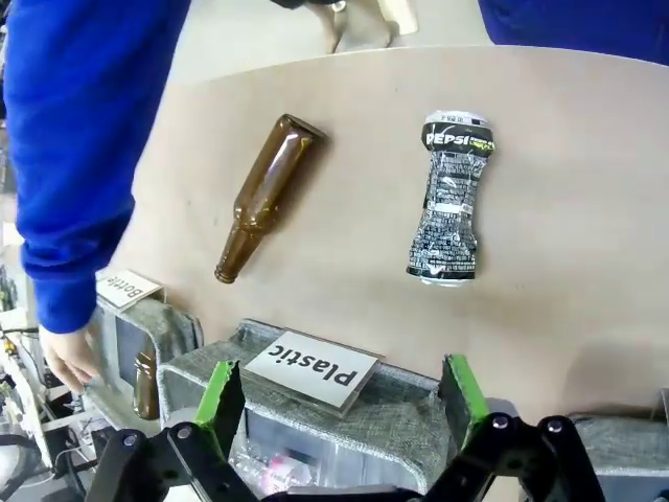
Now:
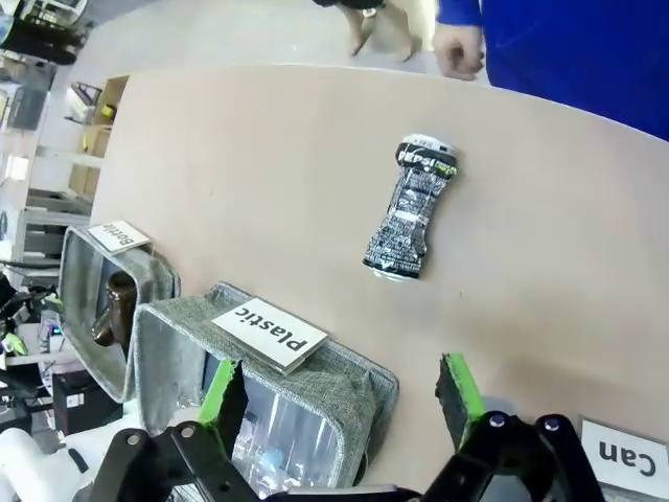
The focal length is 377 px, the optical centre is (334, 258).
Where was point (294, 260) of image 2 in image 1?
[323, 282]
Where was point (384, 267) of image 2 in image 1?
[434, 273]
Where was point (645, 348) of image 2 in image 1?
out of view
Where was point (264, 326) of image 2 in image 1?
[305, 363]
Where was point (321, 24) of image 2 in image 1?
[293, 28]
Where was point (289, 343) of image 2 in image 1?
[337, 378]
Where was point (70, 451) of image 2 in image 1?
out of view
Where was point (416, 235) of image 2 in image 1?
[463, 229]
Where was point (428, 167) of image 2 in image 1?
[462, 147]
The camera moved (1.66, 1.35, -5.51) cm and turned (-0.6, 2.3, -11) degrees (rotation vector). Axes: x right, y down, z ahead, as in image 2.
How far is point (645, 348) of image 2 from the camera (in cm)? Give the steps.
Same point in image 1: out of view, so can't triangulate
Estimated depth: about 25.7 cm
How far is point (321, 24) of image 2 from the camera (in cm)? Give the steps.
Same point in image 1: (293, 28)
Lens distortion: too large to triangulate
Estimated depth: about 152.1 cm
